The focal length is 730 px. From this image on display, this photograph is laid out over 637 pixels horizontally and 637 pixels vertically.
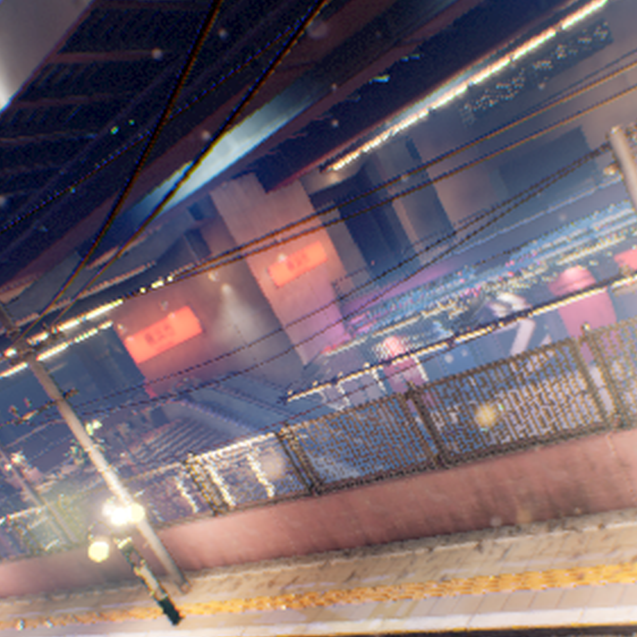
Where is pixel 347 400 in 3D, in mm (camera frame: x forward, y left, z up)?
(36304, -1591, -4294)

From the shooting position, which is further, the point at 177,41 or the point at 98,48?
the point at 177,41

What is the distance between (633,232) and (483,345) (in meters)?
16.6

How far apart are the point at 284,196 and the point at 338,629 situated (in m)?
32.6

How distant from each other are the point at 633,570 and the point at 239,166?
21.0 meters

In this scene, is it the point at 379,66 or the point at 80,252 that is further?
the point at 80,252

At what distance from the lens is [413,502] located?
9.93 metres

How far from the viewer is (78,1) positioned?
43.6 feet

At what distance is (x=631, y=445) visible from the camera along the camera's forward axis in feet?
25.2

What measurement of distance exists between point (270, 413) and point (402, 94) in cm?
1571

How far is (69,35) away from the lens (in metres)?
13.8

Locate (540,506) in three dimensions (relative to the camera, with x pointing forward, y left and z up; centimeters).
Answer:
(870, -283, -240)

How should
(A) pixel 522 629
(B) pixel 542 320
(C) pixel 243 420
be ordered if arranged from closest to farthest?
(A) pixel 522 629 < (B) pixel 542 320 < (C) pixel 243 420

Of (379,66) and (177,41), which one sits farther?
(379,66)

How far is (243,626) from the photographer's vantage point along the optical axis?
34.4 feet

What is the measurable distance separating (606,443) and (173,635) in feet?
25.5

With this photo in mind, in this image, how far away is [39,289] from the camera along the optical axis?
95.7ft

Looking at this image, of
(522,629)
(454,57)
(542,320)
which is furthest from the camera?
(542,320)

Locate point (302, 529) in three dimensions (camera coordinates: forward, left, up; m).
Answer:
(11.58, 0.24, -3.50)

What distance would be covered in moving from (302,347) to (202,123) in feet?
68.0

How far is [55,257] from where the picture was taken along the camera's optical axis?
24296 millimetres

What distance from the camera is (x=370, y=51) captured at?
20353mm

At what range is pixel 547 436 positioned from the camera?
8.72 meters
